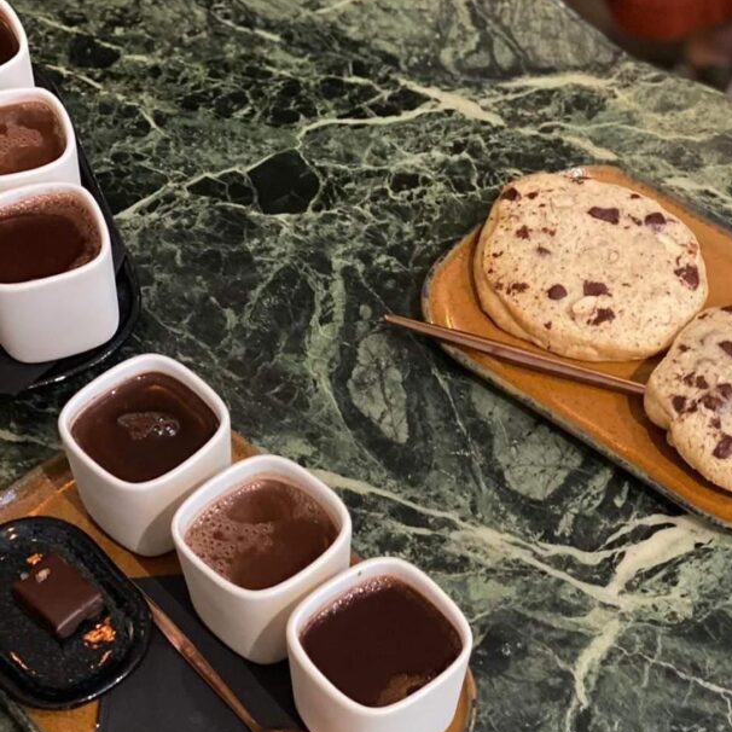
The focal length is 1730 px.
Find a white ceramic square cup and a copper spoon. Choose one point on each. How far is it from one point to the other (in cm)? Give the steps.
White ceramic square cup: at (362, 721), depth ~ 54.1 cm
Copper spoon: at (518, 355), depth ~ 69.5 cm
Offset in the image plane ~ 12.7 cm
Depth offset = 69.5 - 54.1 = 15.4 cm
Straight-line distance = sqrt(offset in the image plane**2 + depth offset**2) = sqrt(12.7**2 + 15.4**2) = 20.0 cm
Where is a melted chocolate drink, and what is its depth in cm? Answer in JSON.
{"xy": [381, 643], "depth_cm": 56.1}
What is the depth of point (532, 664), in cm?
62.0
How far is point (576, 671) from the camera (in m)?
0.622
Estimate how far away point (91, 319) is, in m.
0.660
